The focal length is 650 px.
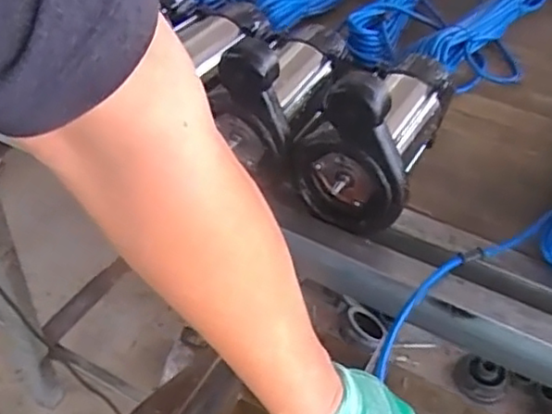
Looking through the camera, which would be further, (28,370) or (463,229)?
(28,370)

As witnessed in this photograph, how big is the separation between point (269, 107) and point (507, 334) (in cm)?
31.0

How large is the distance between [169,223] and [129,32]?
88mm

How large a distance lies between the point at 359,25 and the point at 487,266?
413mm

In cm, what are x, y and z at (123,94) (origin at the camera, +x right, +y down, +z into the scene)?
(-6.2, -4.6, 26.3)

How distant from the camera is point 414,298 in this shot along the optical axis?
1.981 feet

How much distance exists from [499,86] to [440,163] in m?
0.178

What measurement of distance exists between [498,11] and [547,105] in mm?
192

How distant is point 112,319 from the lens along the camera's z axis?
5.056 ft

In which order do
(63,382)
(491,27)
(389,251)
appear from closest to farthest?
(389,251), (491,27), (63,382)

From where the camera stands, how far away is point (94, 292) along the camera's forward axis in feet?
4.548

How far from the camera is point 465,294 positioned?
0.611 m

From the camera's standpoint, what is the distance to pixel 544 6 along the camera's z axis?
103.0 centimetres

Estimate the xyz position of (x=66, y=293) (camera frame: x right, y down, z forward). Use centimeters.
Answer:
(-50.5, 20.8, 156.4)

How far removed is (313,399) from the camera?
0.403 metres

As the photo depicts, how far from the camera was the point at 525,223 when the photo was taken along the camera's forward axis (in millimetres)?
661

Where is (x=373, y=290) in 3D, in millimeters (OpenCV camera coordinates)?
(97, 82, 642)

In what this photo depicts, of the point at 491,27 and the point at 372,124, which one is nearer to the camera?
the point at 372,124

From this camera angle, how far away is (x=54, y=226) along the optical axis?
157.4 cm

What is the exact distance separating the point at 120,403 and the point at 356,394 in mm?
857

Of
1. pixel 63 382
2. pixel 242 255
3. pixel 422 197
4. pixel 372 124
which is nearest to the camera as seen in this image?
pixel 242 255

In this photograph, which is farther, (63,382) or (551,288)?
(63,382)

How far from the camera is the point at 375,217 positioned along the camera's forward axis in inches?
25.59
